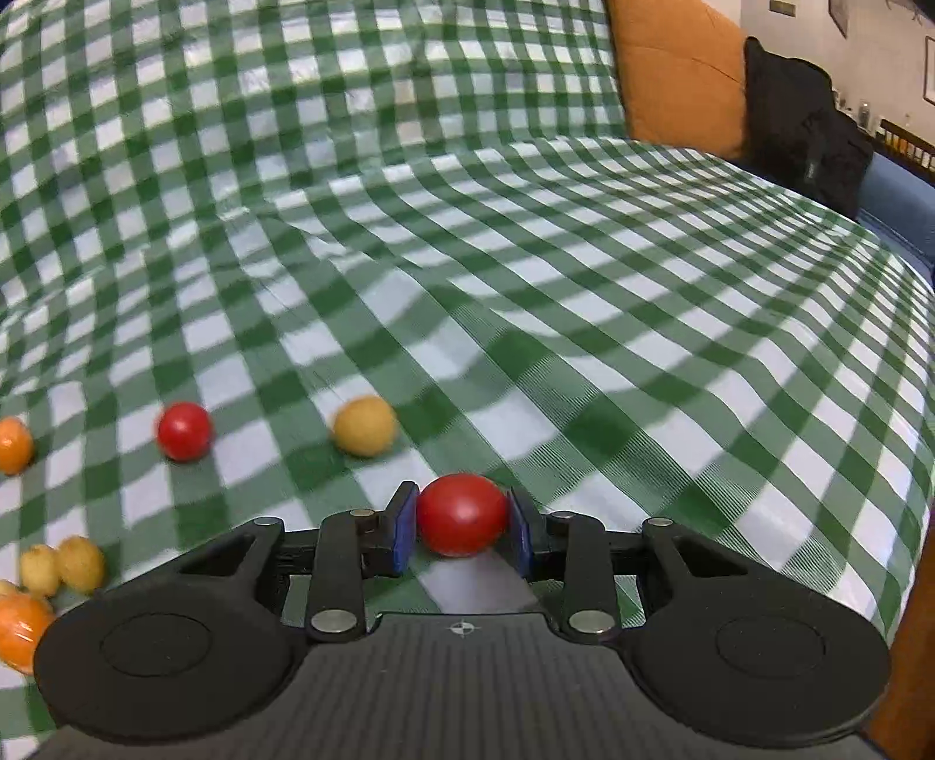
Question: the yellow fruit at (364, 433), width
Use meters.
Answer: roughly 0.03 m

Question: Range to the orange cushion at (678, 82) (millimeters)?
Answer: roughly 573 mm

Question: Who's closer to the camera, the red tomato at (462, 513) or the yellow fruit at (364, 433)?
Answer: the red tomato

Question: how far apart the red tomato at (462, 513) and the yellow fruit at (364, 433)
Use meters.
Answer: roughly 0.07 m

